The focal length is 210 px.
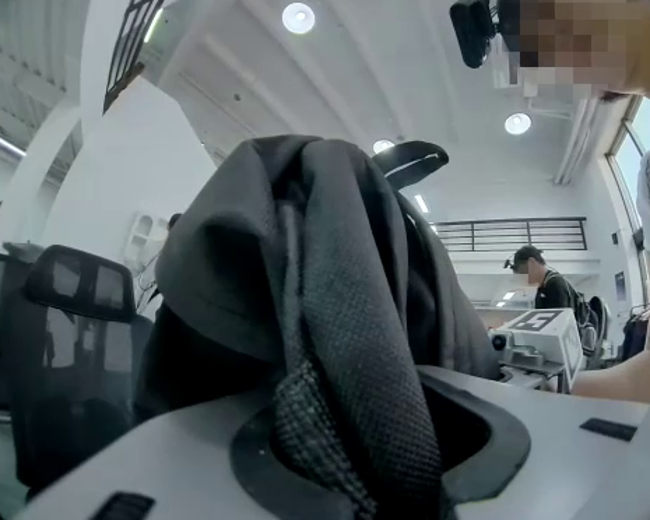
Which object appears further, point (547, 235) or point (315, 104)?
point (315, 104)

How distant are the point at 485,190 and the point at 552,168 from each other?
1811mm

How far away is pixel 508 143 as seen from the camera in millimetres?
3379

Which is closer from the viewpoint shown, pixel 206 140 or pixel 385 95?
pixel 385 95

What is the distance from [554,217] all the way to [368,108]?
516.0cm

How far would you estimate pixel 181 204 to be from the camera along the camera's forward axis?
2840 millimetres

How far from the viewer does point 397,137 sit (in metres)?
5.068

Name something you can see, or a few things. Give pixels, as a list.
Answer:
- grey mesh shoulder strap [341, 372]

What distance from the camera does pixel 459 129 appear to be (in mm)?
3881

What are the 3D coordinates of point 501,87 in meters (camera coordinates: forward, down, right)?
(2.151, -2.998, 2.754)

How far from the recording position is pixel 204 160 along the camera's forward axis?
314.2cm

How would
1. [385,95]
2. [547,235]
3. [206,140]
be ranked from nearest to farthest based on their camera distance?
[547,235]
[385,95]
[206,140]

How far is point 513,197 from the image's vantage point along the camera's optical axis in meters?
3.678

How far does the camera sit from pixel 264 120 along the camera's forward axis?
5.582 metres

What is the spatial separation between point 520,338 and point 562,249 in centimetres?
508.1

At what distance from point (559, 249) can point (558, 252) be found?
0.393ft

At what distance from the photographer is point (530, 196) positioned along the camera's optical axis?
3377 mm

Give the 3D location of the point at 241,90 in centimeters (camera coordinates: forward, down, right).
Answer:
(461.0, -432.5, -235.1)
